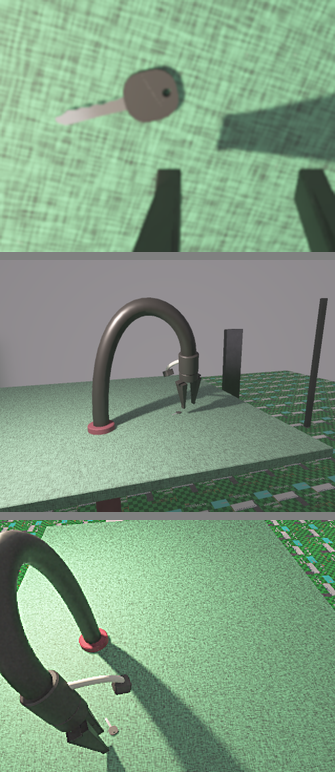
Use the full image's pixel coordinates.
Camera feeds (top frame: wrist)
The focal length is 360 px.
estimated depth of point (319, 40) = 15.1 centimetres
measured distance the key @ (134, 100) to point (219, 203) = 6.9 centimetres
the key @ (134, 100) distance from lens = 14.9 centimetres
